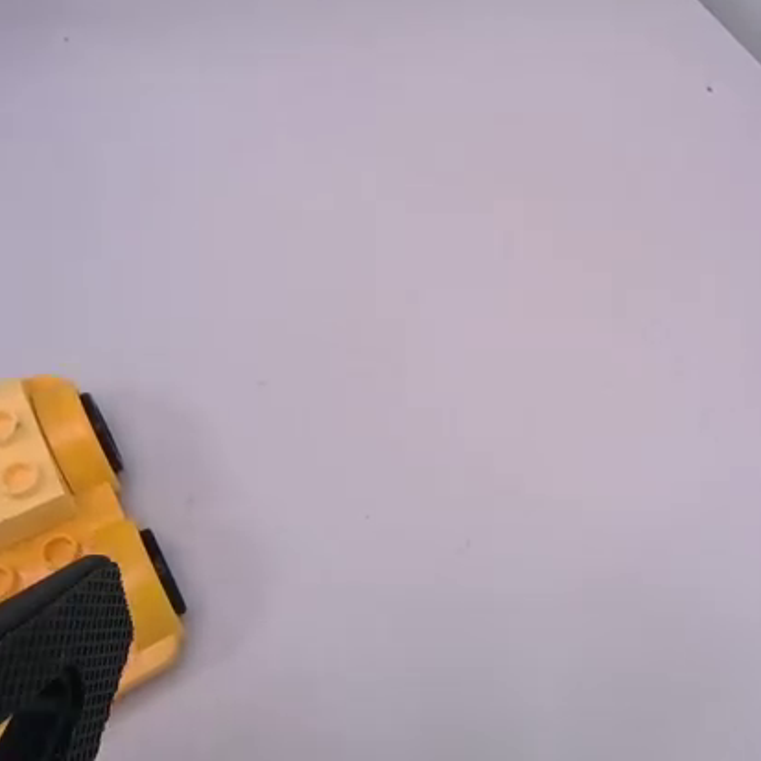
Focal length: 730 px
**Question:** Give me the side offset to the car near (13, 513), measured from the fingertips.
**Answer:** 11.5 centimetres left

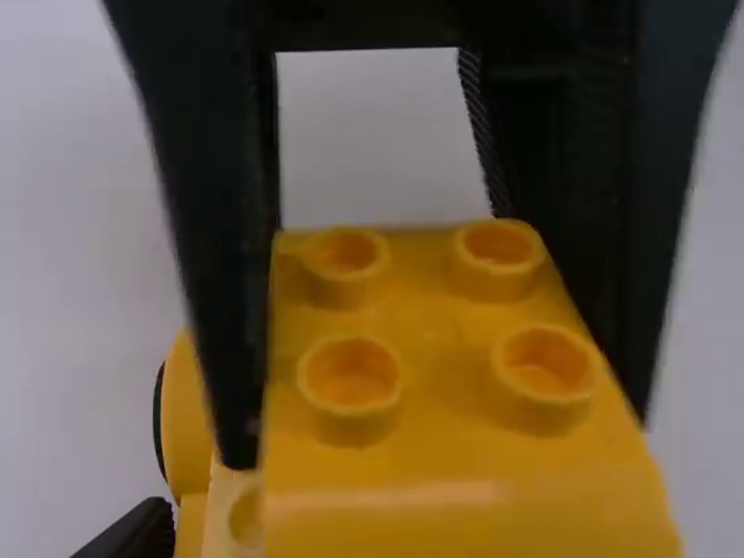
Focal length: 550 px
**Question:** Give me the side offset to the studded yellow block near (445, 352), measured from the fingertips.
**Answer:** 0.9 centimetres right

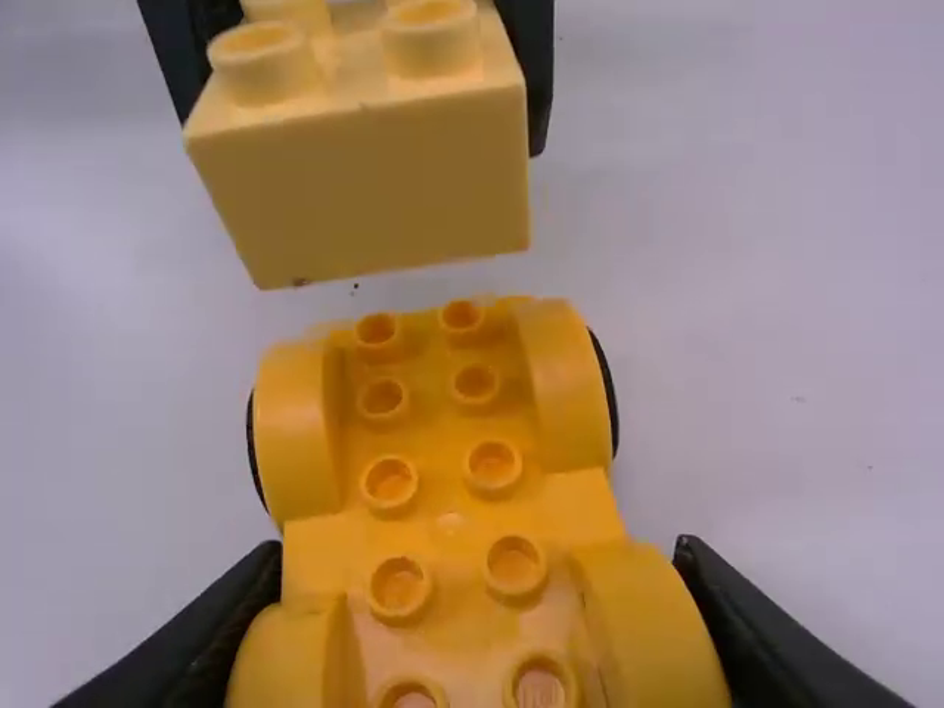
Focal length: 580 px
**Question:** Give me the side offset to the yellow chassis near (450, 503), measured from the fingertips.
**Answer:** 0.4 centimetres left

